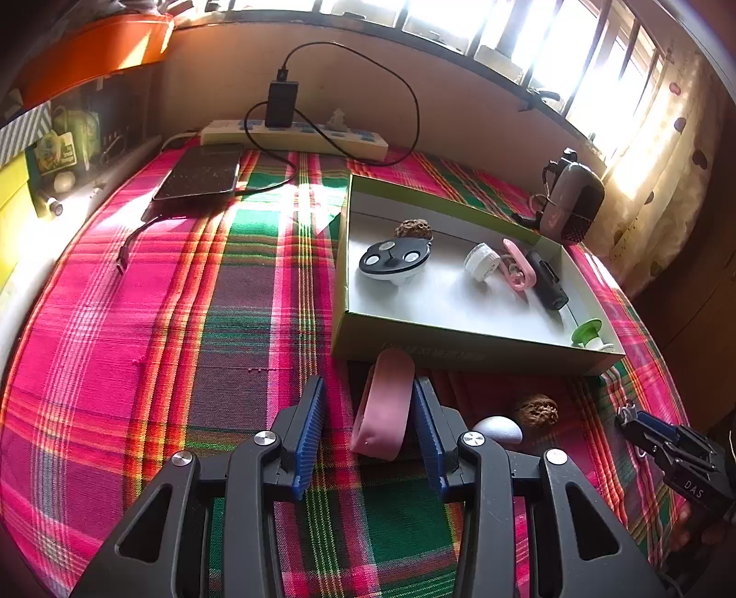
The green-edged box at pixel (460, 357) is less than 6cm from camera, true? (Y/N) N
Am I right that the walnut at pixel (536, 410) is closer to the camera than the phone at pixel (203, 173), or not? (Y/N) Y
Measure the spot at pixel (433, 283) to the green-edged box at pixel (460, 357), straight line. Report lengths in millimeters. 74
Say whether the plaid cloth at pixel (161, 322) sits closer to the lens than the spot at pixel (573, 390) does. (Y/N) Y
